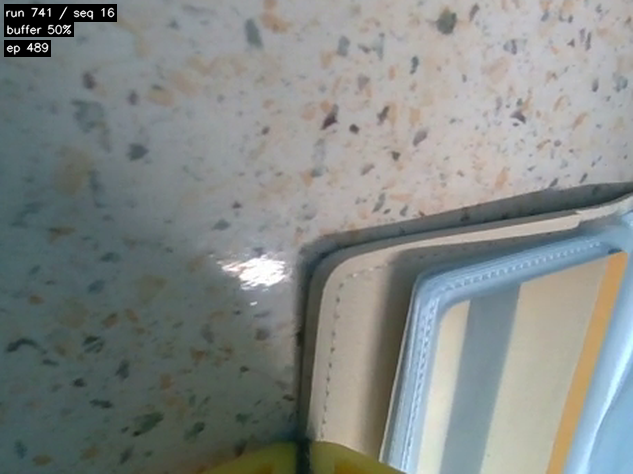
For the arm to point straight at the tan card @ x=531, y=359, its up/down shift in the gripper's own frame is 1.0 centimetres up.
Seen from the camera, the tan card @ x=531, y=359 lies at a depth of 10.6 centimetres.
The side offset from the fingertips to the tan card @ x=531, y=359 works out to 4.5 centimetres right.
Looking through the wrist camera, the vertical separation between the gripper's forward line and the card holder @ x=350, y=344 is 2.4 centimetres up.
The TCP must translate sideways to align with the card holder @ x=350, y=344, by 0.7 centimetres right.
